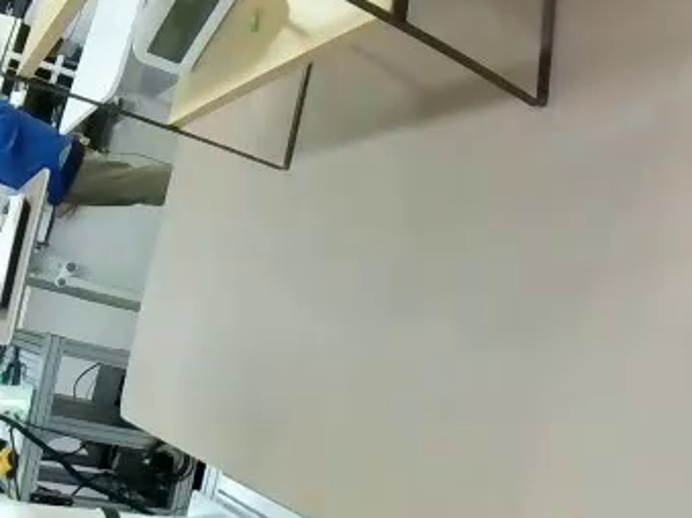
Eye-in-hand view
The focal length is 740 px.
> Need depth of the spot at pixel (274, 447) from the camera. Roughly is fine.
About 30 inches from the camera.
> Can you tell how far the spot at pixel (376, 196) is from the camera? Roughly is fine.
29 inches or so.
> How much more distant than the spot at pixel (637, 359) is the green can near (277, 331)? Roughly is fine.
The camera can't see the green can from here.
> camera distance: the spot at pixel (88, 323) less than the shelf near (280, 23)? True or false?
False
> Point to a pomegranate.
I can't spot any pomegranate.
